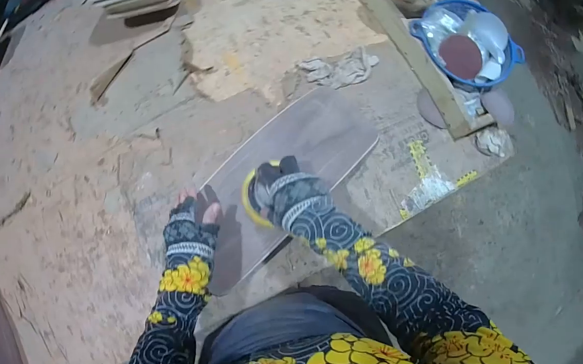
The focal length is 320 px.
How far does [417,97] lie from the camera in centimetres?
75.0

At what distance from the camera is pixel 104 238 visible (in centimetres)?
59.7

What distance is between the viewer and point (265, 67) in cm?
71.2

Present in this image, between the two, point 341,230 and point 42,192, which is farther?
point 42,192

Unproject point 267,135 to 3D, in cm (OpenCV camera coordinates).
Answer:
(-4.6, -9.0, 60.8)

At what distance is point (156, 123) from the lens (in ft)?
2.14

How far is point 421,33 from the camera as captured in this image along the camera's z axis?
27.15 inches

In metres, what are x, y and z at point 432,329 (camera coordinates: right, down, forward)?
(0.170, 0.165, 0.315)

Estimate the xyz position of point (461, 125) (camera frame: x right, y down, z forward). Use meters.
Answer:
(0.414, -0.154, 0.688)

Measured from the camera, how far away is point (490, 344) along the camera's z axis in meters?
0.23

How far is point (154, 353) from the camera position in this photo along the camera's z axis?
0.35 m

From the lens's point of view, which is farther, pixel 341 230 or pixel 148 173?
pixel 148 173

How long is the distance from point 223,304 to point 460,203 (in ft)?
4.75

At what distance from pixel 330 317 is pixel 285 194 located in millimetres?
191

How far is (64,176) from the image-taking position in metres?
0.61

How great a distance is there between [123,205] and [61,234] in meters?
0.18

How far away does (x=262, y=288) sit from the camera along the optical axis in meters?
0.61

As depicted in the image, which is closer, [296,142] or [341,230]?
[341,230]

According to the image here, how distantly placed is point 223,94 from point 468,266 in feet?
4.99

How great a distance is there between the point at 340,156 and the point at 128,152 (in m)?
0.45

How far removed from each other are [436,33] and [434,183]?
0.39 m
